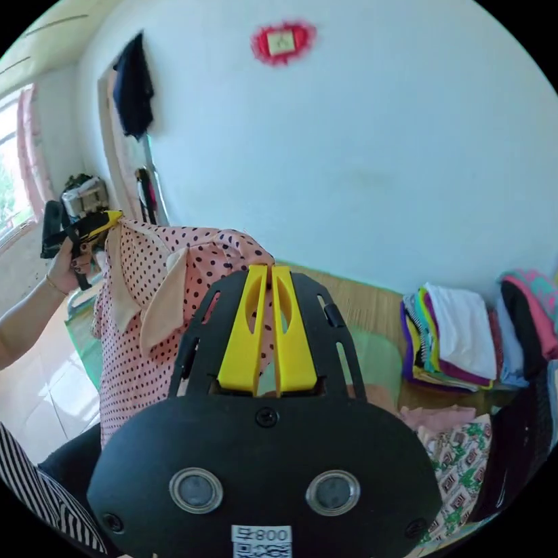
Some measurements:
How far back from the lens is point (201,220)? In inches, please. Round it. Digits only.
56
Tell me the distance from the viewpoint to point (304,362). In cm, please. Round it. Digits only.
7
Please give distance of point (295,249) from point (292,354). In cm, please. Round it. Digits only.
118
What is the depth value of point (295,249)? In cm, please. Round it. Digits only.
122
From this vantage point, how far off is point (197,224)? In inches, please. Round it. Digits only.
57
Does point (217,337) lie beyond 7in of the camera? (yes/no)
no
